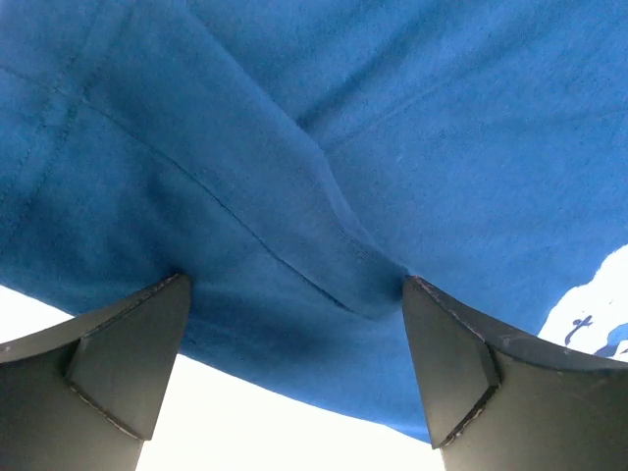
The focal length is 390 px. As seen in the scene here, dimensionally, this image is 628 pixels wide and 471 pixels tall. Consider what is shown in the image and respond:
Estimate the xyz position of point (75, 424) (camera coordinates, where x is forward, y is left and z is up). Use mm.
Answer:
(79, 48, -38)

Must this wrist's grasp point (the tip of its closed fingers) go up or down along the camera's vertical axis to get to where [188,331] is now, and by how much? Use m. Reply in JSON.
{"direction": "down", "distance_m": 0.020}

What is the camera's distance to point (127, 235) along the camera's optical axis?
13.2 centimetres

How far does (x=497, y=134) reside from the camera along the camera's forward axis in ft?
0.488

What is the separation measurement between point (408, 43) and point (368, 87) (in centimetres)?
1.8

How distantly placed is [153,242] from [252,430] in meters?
0.123

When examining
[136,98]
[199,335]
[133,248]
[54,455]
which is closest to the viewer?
[54,455]

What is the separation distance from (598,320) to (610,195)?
9.7cm

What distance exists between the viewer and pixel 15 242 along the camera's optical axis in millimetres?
123

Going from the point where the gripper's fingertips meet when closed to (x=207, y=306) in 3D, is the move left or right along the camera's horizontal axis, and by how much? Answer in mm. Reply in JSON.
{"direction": "left", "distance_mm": 34}

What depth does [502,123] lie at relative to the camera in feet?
0.484

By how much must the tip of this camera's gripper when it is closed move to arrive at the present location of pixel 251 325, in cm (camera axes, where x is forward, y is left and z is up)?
(0.9, 1.7, -1.9)

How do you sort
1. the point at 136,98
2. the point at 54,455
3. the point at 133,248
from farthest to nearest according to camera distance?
1. the point at 133,248
2. the point at 136,98
3. the point at 54,455

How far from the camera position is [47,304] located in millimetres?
135

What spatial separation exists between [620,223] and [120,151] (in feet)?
0.726

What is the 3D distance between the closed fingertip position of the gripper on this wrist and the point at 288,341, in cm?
3.2

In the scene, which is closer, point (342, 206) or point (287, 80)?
point (287, 80)

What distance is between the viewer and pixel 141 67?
0.360 ft

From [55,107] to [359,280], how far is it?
117 millimetres

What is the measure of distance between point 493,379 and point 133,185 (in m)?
0.115

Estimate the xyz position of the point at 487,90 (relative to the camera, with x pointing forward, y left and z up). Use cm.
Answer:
(14.0, -6.6, 5.5)

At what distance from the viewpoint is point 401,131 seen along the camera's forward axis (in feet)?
0.460

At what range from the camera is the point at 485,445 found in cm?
7.9

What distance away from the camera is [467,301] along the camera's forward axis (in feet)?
0.596

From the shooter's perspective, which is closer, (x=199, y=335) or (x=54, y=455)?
(x=54, y=455)

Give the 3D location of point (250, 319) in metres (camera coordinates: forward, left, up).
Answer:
(0.157, 0.023, -0.033)

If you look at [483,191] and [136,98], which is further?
[483,191]
